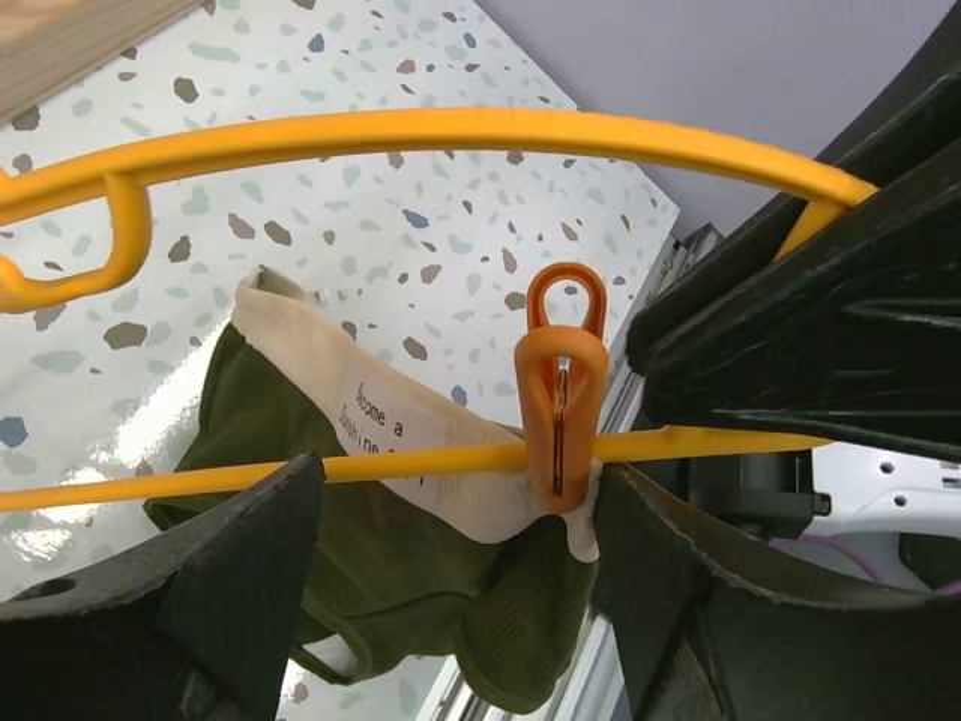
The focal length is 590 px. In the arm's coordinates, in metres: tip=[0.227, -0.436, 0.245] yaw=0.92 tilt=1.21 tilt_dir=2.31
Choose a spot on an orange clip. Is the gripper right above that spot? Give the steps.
Orange clip: pixel (562, 398)
Where the gripper would land: (457, 461)
Offset right in the image ≈ 0.003 m
Offset up in the image ≈ 0.006 m
Image right, in the arm's axes = (cos(yaw), sin(yaw)) = (cos(0.92), sin(0.92)) = (0.606, 0.796)
Image up, in the arm's axes = (-sin(yaw), cos(yaw)) = (-0.796, 0.606)
Move = offset right × image right + offset up × image up = 0.003 × (0.606, 0.796) + 0.006 × (-0.796, 0.606) = (-0.003, 0.006) m
New position = tip + move = (0.227, -0.436) + (-0.003, 0.006) = (0.224, -0.430) m
Distance to move = √((-0.003)² + 0.006²) = 0.007 m
Lined up (within 0.02 m)? 0.007 < 0.02, so yes
